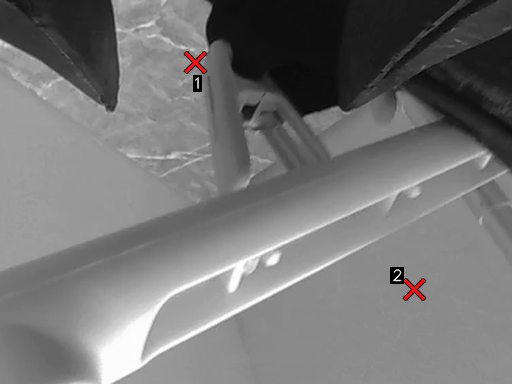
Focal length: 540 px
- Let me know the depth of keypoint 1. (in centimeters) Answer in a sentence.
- The z-distance from the camera to keypoint 1 is 63.4 centimetres.
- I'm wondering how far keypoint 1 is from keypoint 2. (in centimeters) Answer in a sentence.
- Measured in 3D, the distance from keypoint 2 to keypoint 1 is 38.3 centimetres.
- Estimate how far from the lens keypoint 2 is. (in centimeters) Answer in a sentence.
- Looking through the camera, keypoint 2 is about 67.3 centimetres away.
